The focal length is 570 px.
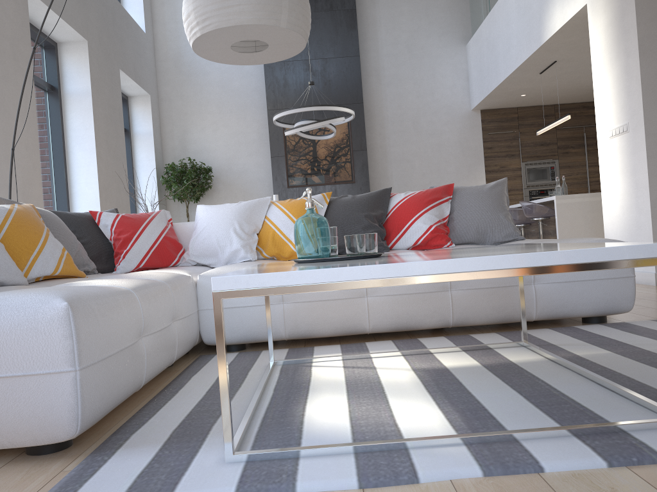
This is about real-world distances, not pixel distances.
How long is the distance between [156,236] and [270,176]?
19.2ft

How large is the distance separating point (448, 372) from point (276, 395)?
0.62m

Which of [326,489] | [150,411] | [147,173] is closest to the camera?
[326,489]

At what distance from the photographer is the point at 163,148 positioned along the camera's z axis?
9.14 m

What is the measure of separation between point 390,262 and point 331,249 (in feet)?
2.30

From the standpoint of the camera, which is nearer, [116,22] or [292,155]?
[116,22]

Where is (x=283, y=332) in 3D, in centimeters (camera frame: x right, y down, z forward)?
(-22, 42, 279)

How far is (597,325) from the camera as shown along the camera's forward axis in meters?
2.75

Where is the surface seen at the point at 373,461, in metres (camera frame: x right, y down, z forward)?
(0.10, 0.48, 1.26)

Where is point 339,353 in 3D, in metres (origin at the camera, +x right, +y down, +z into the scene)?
(0.05, 0.48, 2.53)

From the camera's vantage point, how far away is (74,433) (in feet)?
4.73

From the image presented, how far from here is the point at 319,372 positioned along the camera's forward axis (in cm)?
218

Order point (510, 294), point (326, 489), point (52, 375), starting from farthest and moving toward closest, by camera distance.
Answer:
point (510, 294) > point (52, 375) > point (326, 489)

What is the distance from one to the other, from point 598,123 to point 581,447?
14.8 feet

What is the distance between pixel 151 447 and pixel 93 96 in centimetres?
587

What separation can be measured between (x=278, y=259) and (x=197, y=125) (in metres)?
6.34

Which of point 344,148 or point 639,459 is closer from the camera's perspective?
point 639,459

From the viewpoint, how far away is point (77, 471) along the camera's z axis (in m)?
1.35

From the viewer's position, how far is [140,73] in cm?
829

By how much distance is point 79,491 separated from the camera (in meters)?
1.22

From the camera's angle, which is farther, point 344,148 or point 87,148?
point 344,148

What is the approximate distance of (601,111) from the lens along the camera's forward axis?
5008 mm

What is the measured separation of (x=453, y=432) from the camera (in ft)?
4.62
